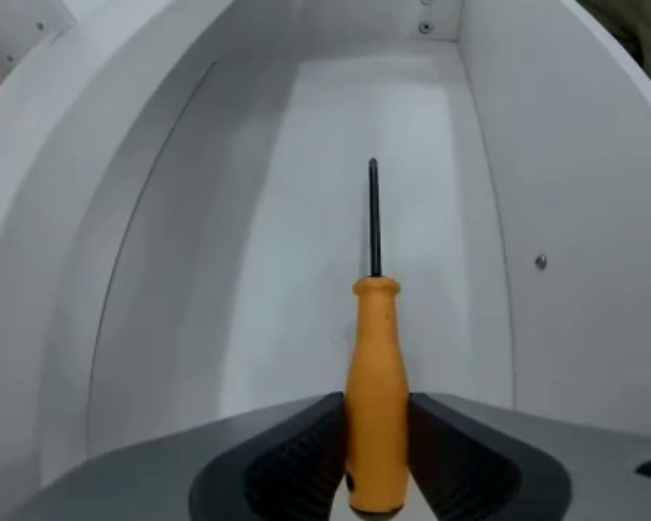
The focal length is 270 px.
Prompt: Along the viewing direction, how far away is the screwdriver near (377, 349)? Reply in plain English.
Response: In this image, the depth of the screwdriver near (377, 349) is roughly 96 mm.

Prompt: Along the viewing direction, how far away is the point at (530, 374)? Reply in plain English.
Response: In this image, the depth of the point at (530, 374) is roughly 95 mm.

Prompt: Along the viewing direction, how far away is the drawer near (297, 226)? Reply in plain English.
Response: In this image, the depth of the drawer near (297, 226) is roughly 167 mm.

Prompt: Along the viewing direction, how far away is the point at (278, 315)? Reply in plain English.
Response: In this image, the depth of the point at (278, 315) is roughly 149 mm.

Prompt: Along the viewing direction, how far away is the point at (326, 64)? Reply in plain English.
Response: In this image, the depth of the point at (326, 64) is roughly 229 mm.

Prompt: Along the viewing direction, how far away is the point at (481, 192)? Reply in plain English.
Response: In this image, the depth of the point at (481, 192) is roughly 149 mm.

